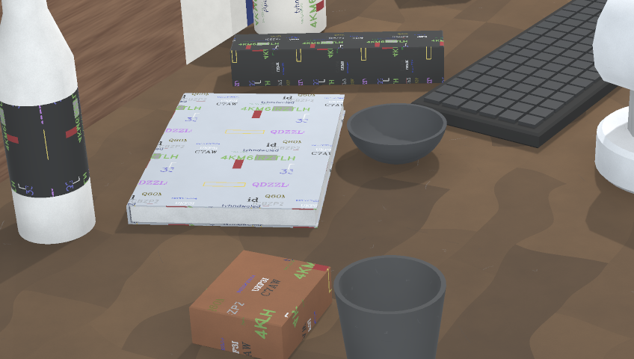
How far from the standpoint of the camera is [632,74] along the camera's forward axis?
1.035 meters

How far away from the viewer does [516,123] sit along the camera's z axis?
115.0 centimetres

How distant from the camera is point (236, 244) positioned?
101.1 centimetres

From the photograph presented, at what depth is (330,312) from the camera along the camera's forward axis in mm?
923

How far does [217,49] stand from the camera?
4.497 feet

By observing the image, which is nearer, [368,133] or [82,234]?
[82,234]

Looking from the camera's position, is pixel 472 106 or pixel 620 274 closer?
pixel 620 274

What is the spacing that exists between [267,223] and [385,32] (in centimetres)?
32.8

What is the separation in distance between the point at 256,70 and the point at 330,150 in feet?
0.635

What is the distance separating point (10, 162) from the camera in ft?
3.300

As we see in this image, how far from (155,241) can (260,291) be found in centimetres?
15.5

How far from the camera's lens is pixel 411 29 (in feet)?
4.589

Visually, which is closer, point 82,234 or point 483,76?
point 82,234

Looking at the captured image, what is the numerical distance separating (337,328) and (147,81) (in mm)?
1038

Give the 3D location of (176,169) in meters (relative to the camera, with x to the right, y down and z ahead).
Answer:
(-0.114, -0.008, 1.091)

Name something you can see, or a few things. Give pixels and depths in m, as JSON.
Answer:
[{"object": "keyboard", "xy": [528, 80], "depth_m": 1.224}, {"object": "box", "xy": [337, 58], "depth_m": 1.263}]

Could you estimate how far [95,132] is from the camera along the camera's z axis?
1.202 metres

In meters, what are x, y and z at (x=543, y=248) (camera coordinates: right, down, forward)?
(0.167, 0.051, 0.987)
